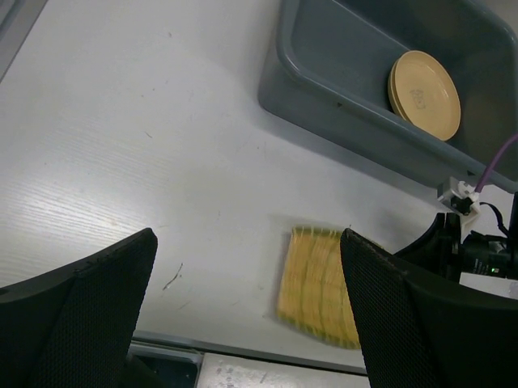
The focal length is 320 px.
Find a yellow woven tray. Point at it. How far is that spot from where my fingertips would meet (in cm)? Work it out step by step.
Where the fingertips would meet: pixel (246, 232), depth ≈ 14.9 cm
Yellow woven tray: pixel (313, 298), depth ≈ 45.9 cm
Forward = object depth - fingertip depth = 45.9 - 14.9 = 31.0 cm
Right of the fingertips ≈ 8.5 cm
Down from the fingertips ≈ 13.1 cm
Distance = sqrt(forward^2 + right^2 + down^2) = sqrt(31.0^2 + 8.5^2 + 13.1^2) = 34.7 cm
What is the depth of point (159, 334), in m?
0.386
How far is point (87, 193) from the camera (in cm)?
38.6
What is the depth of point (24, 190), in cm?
36.0
